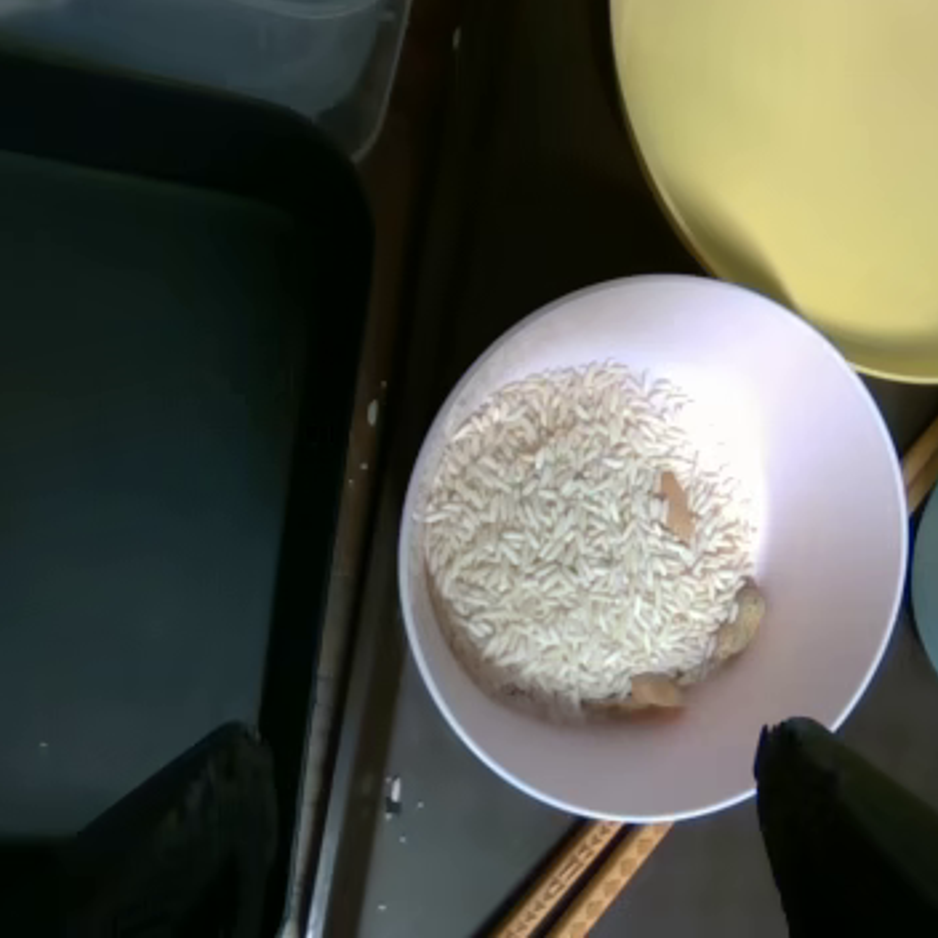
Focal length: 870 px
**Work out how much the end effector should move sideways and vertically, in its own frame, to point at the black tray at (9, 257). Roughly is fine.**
Left by 11 centimeters, then up by 3 centimeters

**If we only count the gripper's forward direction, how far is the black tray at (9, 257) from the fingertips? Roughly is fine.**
13 centimeters

